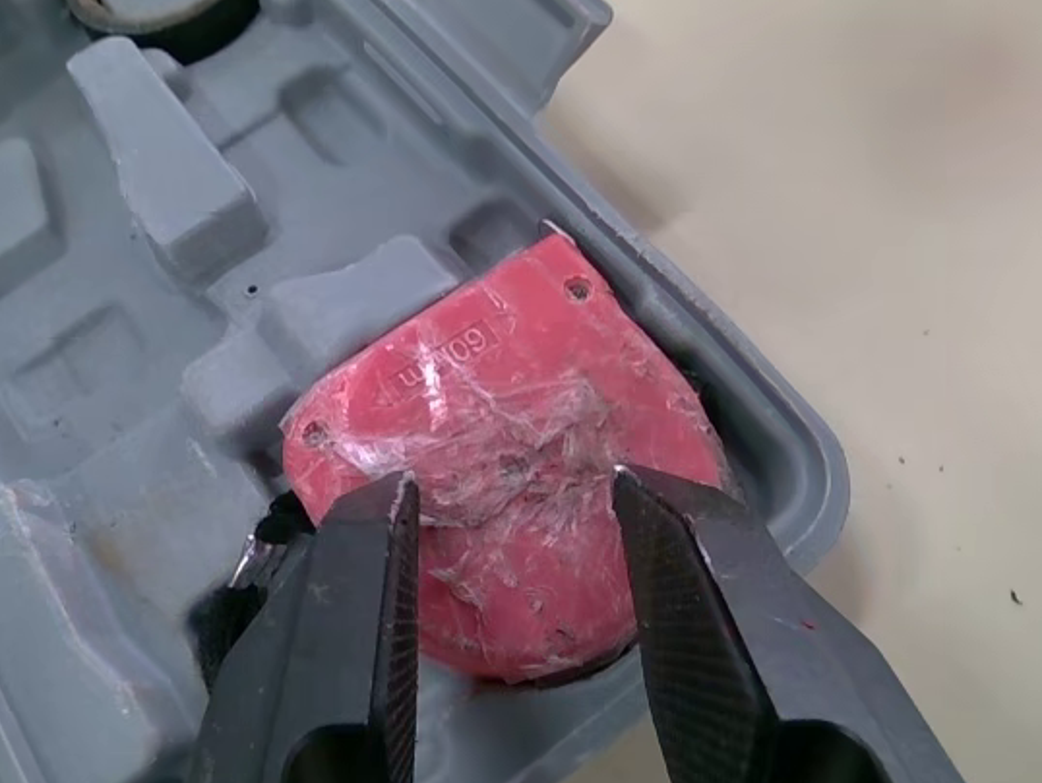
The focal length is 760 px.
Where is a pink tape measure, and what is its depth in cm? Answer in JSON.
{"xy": [508, 435], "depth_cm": 10.0}
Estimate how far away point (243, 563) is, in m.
0.112
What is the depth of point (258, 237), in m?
0.129
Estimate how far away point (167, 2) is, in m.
0.148
